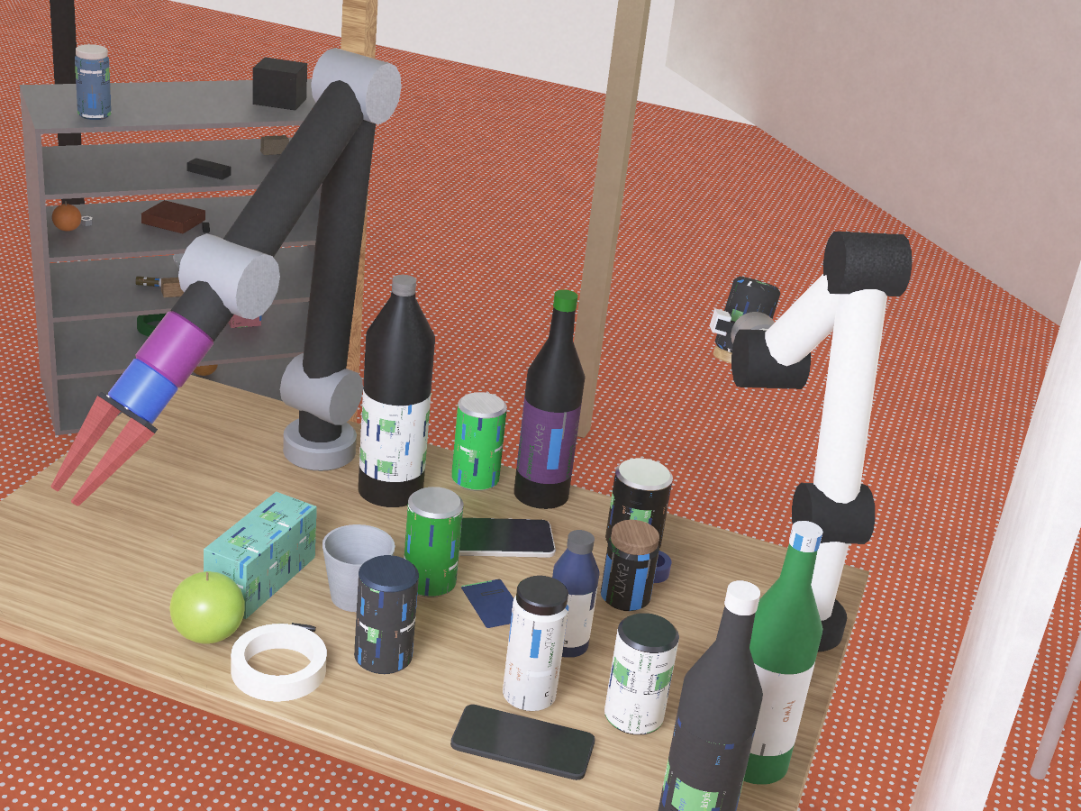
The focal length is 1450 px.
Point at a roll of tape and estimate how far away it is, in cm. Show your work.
Position in the image: (284, 683)
Edge pixels: (231, 662), (325, 662)
Apparent span = 325 − 231 = 94 px
Actual span ≈ 10.1 cm
Distance = focal length × actual span ÷ apparent span = 1450 × 10.1 ÷ 94 = 155.8 cm
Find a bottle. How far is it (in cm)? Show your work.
Position in the image: (551, 413)
Edge pixels: (525, 395), (581, 403)
Apparent span = √((581 − 525)² + (403 − 395)²) = 57 px
Actual span ≈ 7.4 cm
Distance = focal length × actual span ÷ apparent span = 1450 × 7.4 ÷ 57 = 188.2 cm
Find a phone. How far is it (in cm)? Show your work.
Position in the image: (523, 742)
Edge pixels: (457, 725), (589, 758)
Apparent span = √((589 − 457)² + (758 − 725)²) = 136 px
Actual span ≈ 14.5 cm
Distance = focal length × actual span ÷ apparent span = 1450 × 14.5 ÷ 136 = 154.6 cm
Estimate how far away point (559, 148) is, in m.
5.51
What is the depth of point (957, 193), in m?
4.92
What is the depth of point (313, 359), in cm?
192.3
